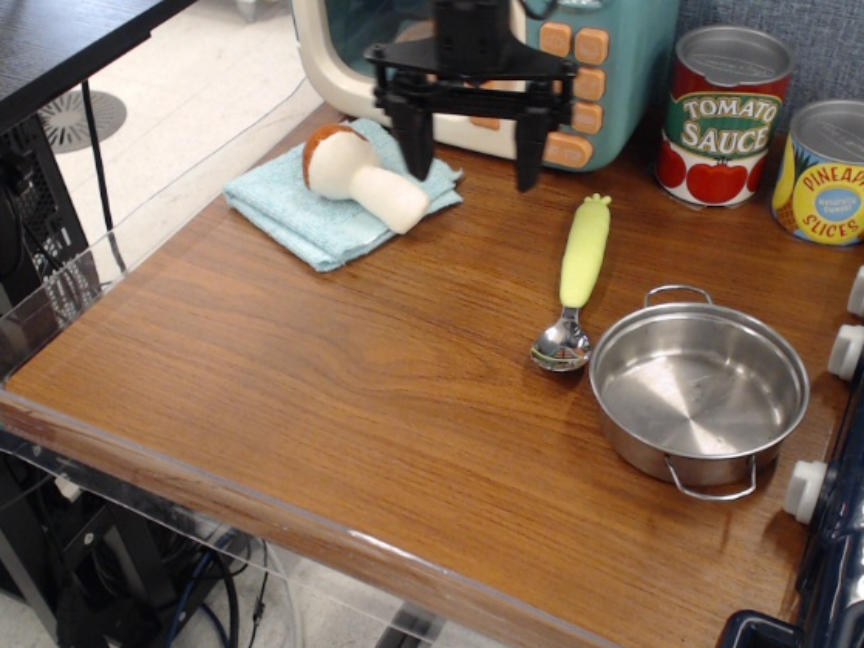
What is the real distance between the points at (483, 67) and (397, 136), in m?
0.06
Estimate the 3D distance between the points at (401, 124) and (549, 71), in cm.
8.0
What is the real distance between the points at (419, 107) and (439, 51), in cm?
3.4
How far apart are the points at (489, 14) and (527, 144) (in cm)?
6.8
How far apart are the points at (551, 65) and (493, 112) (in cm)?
3.7
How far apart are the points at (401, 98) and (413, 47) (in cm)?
2.6
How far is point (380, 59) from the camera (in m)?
0.46
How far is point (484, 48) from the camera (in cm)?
43.5
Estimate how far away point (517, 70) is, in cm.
44.7
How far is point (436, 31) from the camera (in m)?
0.43
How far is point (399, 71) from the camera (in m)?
0.47
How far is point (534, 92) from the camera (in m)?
0.45
